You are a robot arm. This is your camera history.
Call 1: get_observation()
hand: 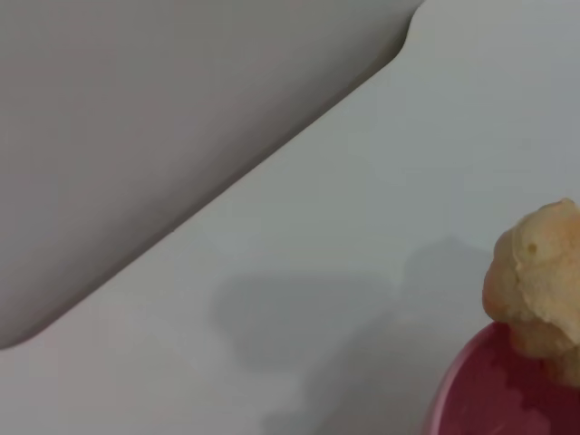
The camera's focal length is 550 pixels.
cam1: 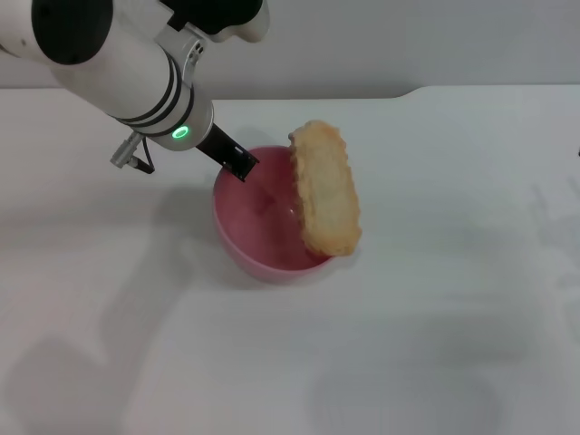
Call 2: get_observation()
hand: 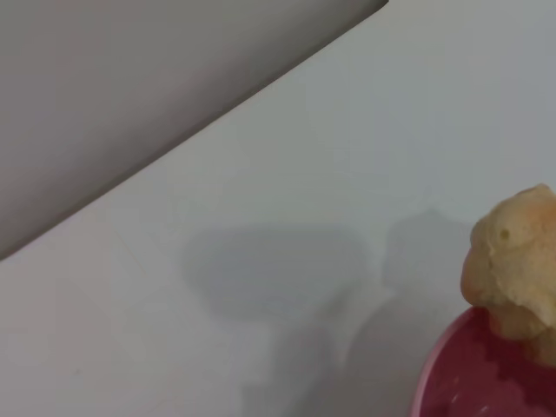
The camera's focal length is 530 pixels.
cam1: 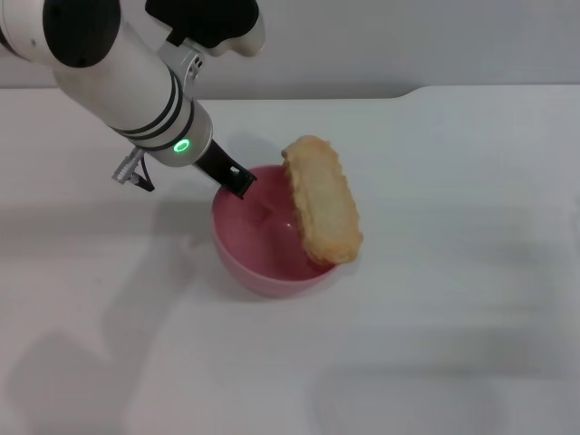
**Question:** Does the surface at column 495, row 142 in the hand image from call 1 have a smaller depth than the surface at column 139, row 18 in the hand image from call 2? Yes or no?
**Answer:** No

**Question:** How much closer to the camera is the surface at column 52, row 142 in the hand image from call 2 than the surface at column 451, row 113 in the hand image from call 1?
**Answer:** 5.8 cm

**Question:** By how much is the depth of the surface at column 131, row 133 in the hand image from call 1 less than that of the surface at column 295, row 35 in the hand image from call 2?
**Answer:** 6.5 cm

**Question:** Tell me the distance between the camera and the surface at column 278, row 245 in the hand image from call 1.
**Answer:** 33.5 cm

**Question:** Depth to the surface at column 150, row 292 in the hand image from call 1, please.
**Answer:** 33.3 cm

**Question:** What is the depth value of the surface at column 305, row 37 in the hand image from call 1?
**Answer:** 35.5 cm

